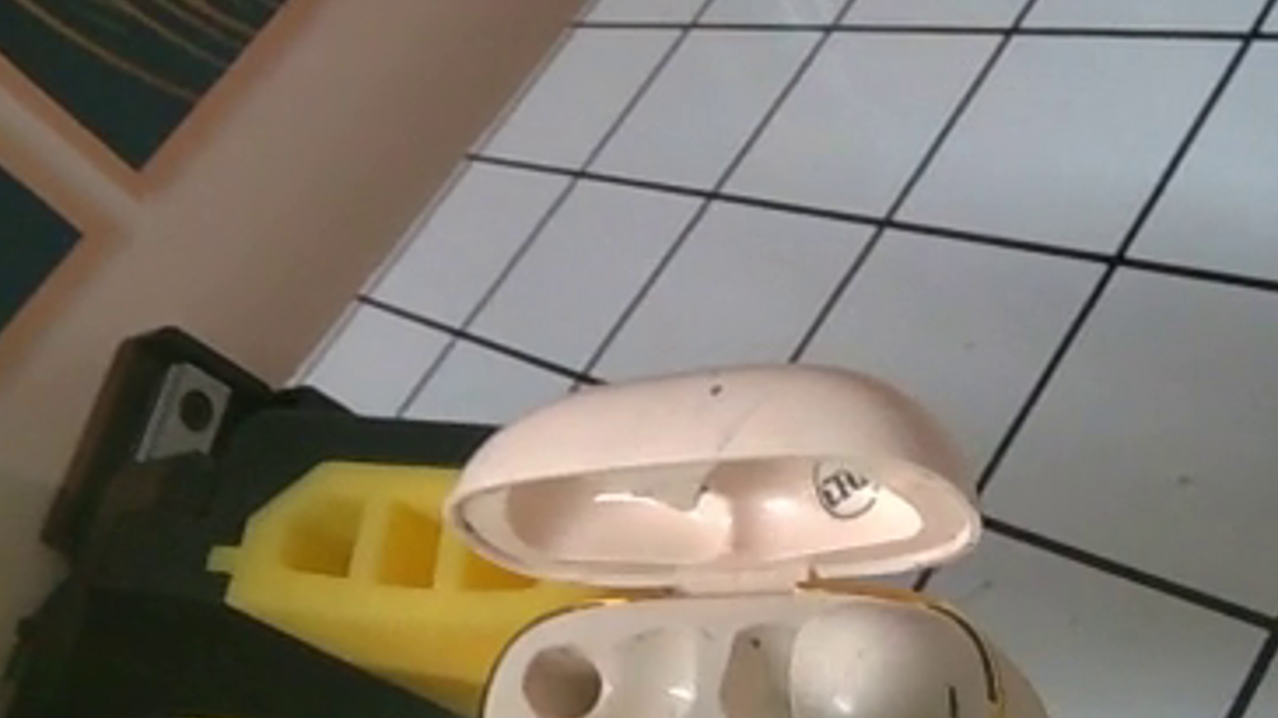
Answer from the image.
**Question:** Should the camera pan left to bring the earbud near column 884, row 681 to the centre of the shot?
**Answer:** No.

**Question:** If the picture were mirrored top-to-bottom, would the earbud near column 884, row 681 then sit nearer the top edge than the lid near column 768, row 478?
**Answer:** Yes.

